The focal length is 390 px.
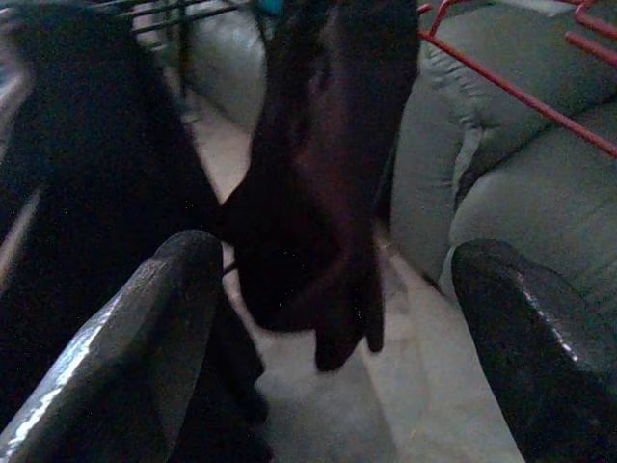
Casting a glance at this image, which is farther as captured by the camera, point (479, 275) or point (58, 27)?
point (58, 27)

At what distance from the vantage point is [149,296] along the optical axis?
67 mm

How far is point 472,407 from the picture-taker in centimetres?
78.7

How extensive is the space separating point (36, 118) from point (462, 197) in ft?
2.001

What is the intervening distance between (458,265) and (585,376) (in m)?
0.042

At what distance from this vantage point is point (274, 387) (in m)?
0.805

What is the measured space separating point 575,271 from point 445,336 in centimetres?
39.4

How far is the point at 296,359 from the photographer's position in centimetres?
83.9

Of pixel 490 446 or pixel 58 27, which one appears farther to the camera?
pixel 490 446

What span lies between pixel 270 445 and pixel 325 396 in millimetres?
137

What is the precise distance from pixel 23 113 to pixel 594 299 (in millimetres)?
647

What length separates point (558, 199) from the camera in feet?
1.869

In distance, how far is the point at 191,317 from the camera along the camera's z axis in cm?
7.8

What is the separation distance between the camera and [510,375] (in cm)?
7.5

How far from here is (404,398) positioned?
79.3 centimetres

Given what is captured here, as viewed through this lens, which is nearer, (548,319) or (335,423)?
(548,319)

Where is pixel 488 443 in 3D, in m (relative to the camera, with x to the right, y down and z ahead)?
(0.334, 0.403, 0.745)

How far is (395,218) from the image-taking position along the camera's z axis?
883 mm

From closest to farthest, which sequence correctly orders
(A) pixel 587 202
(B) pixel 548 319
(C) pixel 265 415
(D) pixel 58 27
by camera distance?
(B) pixel 548 319, (D) pixel 58 27, (A) pixel 587 202, (C) pixel 265 415

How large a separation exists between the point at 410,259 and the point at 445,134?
0.352 metres

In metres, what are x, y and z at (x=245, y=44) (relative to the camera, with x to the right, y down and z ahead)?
(-0.159, -0.439, 0.922)

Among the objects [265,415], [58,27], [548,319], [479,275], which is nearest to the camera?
[548,319]

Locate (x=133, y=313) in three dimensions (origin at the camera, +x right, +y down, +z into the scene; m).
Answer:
(-0.029, 0.013, 0.063)
